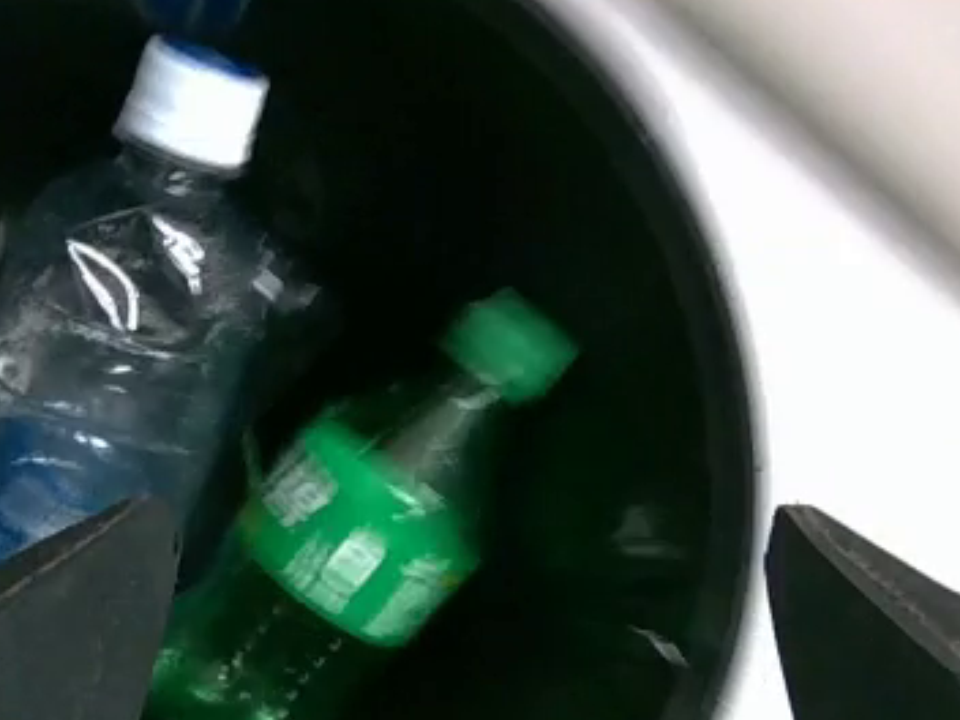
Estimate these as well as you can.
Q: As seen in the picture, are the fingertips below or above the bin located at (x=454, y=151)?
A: below
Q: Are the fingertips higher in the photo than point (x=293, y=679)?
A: yes
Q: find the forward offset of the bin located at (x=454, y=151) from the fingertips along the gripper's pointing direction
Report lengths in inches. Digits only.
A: 6.3
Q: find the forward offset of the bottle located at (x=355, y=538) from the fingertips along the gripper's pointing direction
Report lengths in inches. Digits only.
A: 3.0
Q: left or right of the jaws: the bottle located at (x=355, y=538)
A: left
